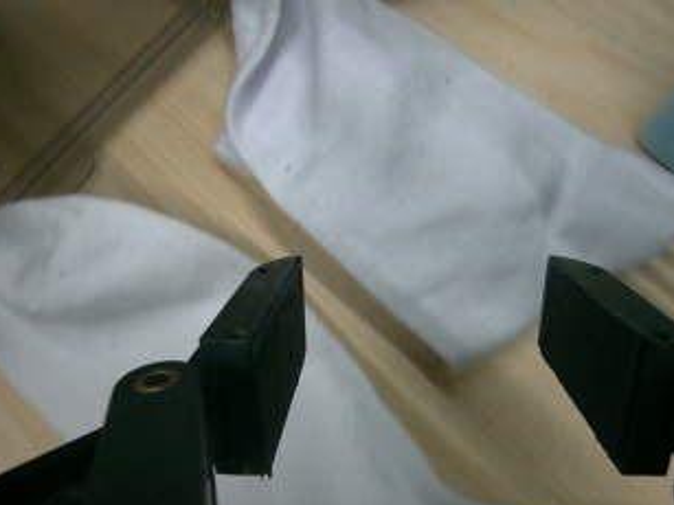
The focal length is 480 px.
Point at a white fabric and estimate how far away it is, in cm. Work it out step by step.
Position in the image: (440, 181)
Endpoints: (366, 286), (487, 75)
Span in the image = √((487 - 366)² + (286 - 75)²) = 243 px
Real span ≈ 8.2 cm
Distance from the camera = focal length · real span / span in the image = 480 · 8.2 / 243 = 16.2 cm
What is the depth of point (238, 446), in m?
0.068
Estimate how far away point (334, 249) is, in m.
0.150
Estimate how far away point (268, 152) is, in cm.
14.6
